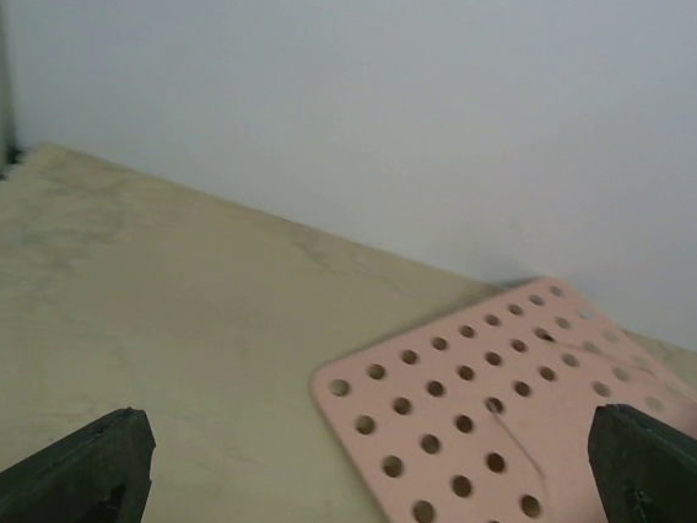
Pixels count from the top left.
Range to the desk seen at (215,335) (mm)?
451 millimeters.
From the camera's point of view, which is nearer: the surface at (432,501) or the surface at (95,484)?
The surface at (95,484).
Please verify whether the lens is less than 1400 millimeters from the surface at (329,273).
Yes.
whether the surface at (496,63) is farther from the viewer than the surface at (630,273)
No.
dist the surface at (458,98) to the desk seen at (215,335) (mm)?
332 millimeters.
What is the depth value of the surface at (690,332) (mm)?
719 millimeters.
